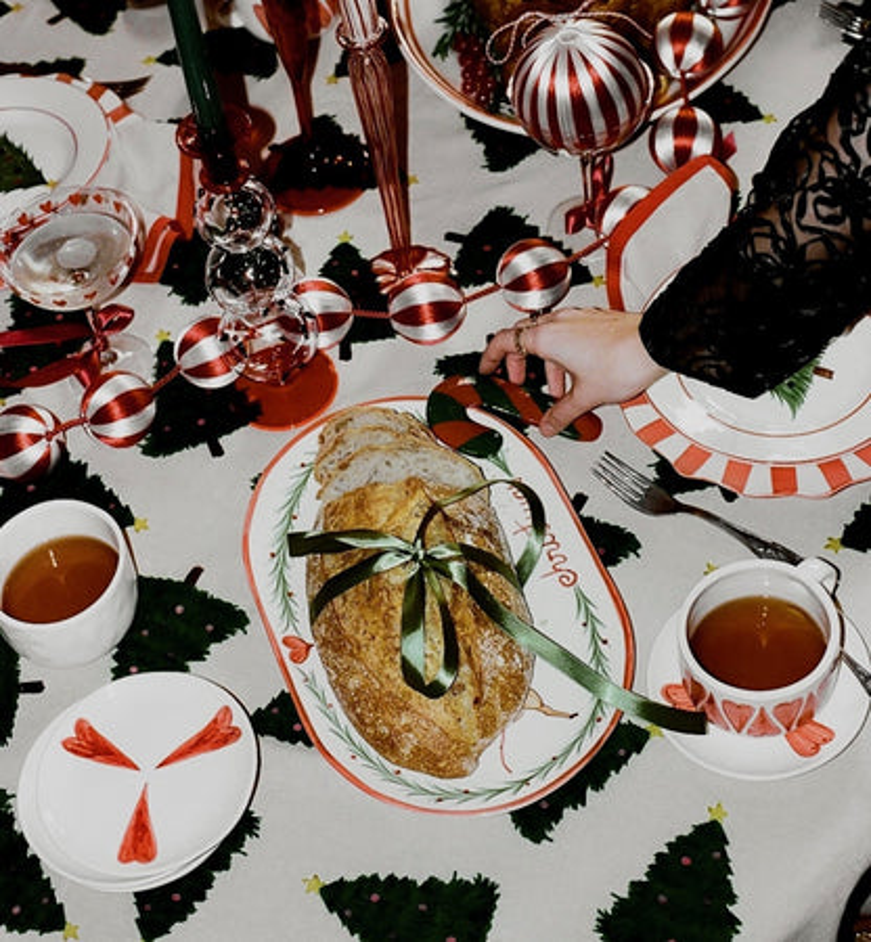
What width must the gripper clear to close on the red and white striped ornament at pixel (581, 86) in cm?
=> 8.1 cm.
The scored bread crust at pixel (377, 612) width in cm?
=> 11.3 cm.
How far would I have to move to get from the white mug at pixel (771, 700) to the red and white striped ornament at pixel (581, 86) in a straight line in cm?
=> 38.7 cm.
